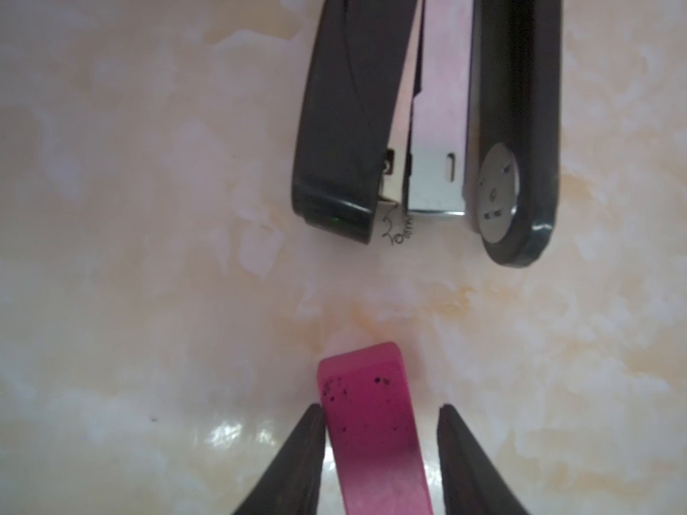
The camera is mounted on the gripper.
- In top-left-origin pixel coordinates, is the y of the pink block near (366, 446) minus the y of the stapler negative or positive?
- Positive
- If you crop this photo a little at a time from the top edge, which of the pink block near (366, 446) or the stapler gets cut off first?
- The stapler
